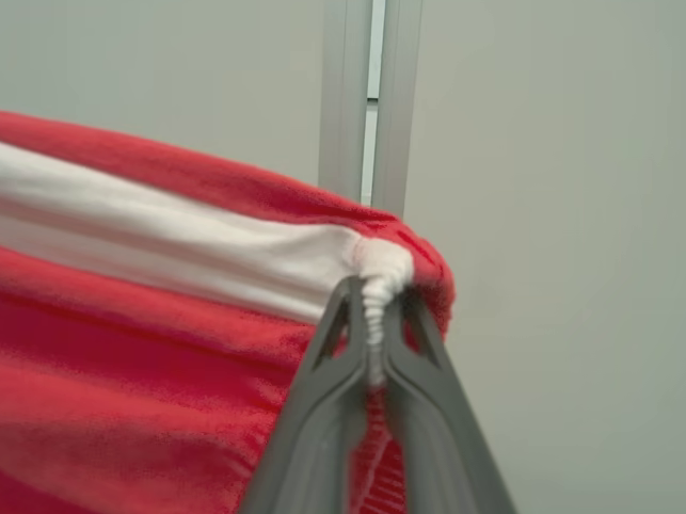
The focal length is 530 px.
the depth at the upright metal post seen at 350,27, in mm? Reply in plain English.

421 mm, roughly.

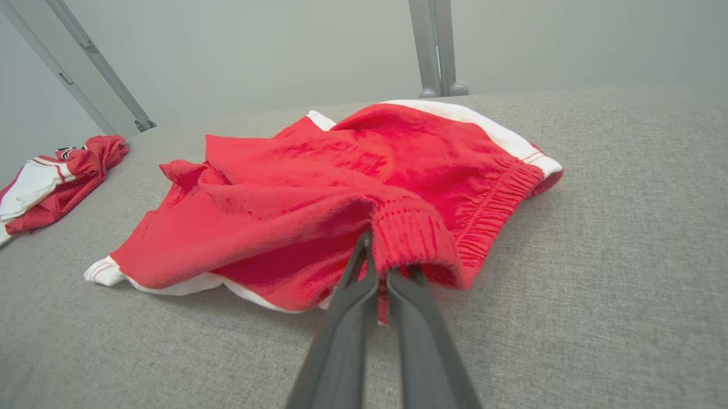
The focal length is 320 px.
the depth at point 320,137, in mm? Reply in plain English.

272 mm, roughly.

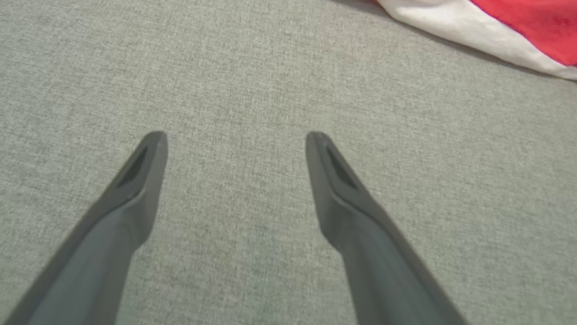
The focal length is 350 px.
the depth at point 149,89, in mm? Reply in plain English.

152 mm, roughly.

